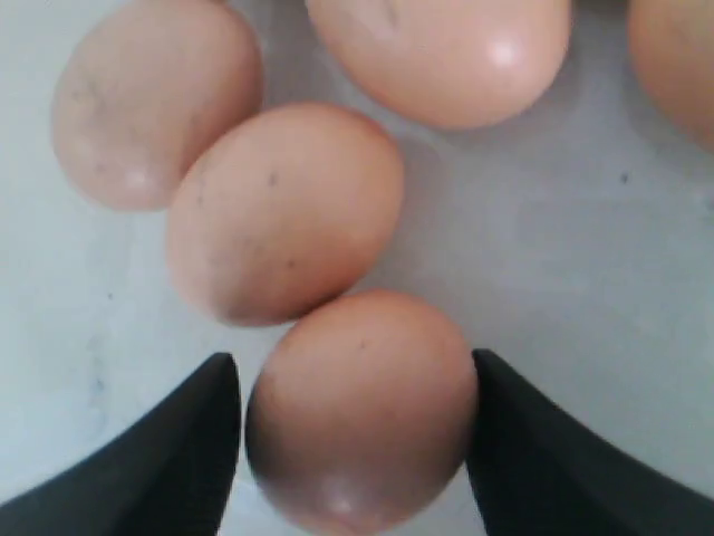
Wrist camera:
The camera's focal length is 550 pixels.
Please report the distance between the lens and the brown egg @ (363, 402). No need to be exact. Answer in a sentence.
It's about 9 cm away.
